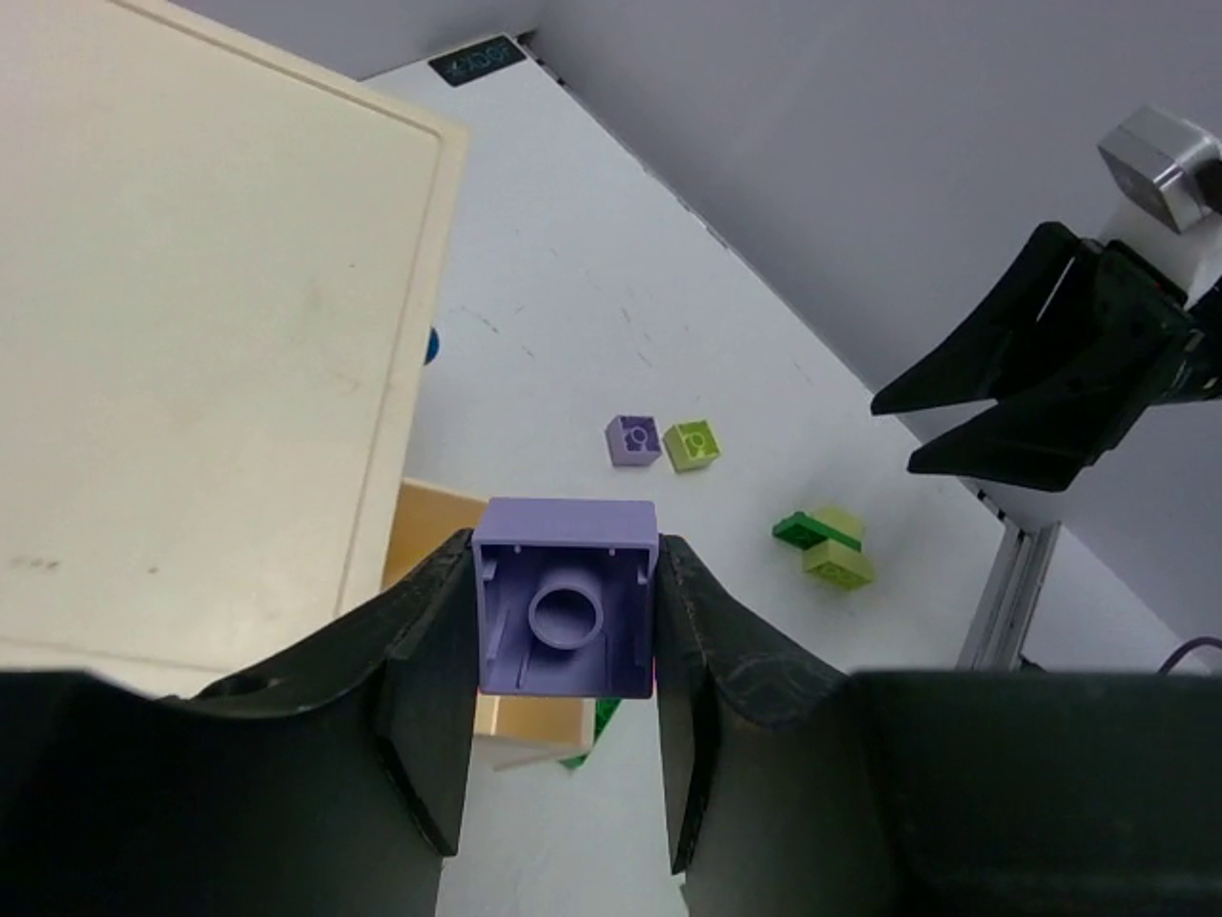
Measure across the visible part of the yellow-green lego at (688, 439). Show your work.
True size ≈ 3.7 cm
Opposite edges: (681, 422), (699, 466)
Size in the image = √((699 - 681)² + (466 - 422)²) = 48 px
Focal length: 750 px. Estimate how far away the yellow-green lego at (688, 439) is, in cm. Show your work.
Distance from the camera = focal length · true size / size in the image = 750 · 3.7 / 48 = 57.8 cm
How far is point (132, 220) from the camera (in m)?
0.220
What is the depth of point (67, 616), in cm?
17.2
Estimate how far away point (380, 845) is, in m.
0.077
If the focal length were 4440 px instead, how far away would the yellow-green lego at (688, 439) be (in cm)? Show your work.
Distance from the camera = focal length · true size / size in the image = 4440 · 3.7 / 48 = 342.2 cm
